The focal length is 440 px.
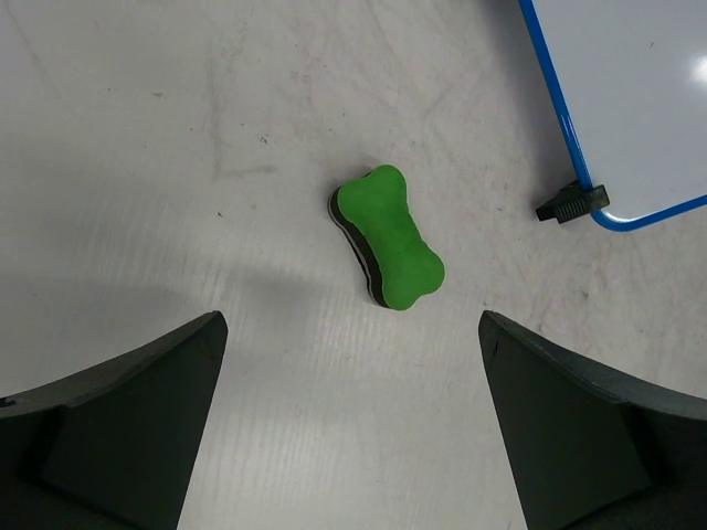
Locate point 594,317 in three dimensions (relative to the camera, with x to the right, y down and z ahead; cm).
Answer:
(16.9, 3.2, 30.5)

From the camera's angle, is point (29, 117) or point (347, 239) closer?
point (29, 117)

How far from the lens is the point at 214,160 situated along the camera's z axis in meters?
0.204

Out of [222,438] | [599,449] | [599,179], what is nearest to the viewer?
[599,449]

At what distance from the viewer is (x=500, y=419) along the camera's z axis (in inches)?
5.08

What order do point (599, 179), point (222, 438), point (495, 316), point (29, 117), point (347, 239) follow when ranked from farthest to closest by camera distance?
1. point (599, 179)
2. point (347, 239)
3. point (222, 438)
4. point (29, 117)
5. point (495, 316)

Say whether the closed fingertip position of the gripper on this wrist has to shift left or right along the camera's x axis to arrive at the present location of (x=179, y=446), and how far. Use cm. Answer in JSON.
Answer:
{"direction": "left", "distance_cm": 4.5}

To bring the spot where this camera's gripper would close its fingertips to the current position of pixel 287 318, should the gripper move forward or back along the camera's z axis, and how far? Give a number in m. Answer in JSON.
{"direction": "forward", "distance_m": 0.069}

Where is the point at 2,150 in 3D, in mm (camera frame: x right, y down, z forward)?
(-142, -49, 172)

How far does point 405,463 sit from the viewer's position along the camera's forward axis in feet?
0.809

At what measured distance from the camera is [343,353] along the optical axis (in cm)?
23.1

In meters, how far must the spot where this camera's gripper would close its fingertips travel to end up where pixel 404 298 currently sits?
0.079

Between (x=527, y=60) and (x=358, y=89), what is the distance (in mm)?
125

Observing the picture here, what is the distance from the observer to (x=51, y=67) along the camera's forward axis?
17.7 centimetres

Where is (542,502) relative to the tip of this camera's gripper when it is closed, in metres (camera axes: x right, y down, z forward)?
(0.046, 0.037, -0.048)

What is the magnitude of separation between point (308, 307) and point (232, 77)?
118 mm

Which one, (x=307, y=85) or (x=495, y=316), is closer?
(x=495, y=316)

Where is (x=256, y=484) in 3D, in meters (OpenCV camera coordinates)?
(-0.049, 0.105, 0.213)

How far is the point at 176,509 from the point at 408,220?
16.1 centimetres

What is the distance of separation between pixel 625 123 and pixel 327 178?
17.6 cm

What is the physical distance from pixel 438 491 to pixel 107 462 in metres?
0.221

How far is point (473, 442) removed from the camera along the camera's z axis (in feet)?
0.870

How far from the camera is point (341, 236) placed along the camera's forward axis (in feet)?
0.753

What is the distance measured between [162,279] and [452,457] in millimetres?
192

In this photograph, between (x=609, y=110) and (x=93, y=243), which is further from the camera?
(x=609, y=110)

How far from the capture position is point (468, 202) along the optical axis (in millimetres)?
261

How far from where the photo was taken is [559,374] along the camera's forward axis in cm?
9.2
